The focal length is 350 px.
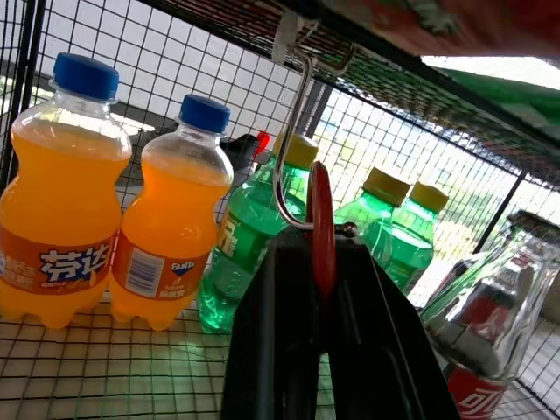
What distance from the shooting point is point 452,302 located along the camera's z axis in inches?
6.39

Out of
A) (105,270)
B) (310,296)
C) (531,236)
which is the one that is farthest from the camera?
(105,270)

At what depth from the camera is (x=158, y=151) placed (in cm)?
20.4

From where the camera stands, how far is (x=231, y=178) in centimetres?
23.0

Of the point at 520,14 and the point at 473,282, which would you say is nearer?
the point at 520,14

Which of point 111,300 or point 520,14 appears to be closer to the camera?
point 520,14

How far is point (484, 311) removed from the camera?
15.7 cm

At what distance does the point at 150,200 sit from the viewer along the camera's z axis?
209 millimetres

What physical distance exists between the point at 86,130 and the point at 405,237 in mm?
236

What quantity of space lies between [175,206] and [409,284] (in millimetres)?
197

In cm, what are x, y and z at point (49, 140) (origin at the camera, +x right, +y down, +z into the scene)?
(-11.8, -3.5, 17.4)

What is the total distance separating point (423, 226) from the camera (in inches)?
11.06

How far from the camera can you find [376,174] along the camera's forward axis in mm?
245

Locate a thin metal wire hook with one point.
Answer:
(288, 131)

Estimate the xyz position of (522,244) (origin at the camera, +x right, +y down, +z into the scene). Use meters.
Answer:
(0.109, 0.016, 0.152)

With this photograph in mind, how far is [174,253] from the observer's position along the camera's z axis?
0.705 feet

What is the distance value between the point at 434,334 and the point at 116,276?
18.8 cm
